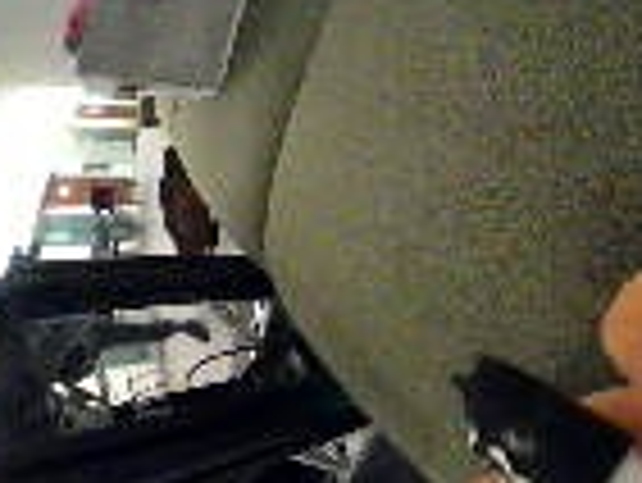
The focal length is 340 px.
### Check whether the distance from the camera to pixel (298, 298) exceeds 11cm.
yes

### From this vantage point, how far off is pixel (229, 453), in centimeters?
around 22.3cm

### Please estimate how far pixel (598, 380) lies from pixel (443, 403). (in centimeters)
around 7.2cm

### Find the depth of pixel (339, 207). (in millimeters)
around 204mm

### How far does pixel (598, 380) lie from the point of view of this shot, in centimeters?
around 7.6cm

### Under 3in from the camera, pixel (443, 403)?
no

